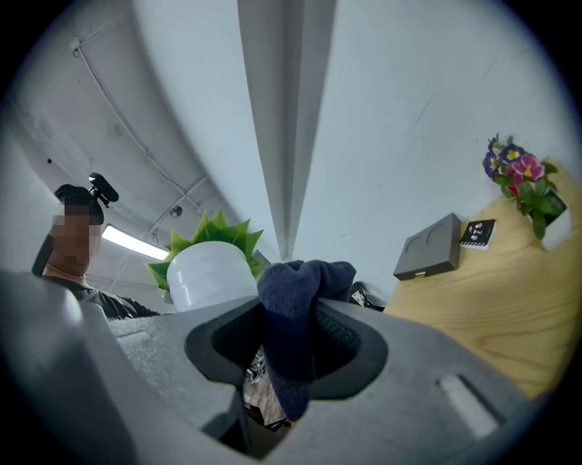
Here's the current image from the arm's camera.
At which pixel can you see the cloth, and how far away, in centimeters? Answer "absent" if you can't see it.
column 292, row 309, 9 cm
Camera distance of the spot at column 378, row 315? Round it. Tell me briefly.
The depth of the spot at column 378, row 315 is 6 cm.
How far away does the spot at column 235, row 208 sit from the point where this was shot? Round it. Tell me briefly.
The z-distance from the camera to the spot at column 235, row 208 is 201 cm.
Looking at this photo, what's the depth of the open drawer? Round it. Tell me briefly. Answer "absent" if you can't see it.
absent
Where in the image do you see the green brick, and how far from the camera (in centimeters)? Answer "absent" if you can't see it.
absent
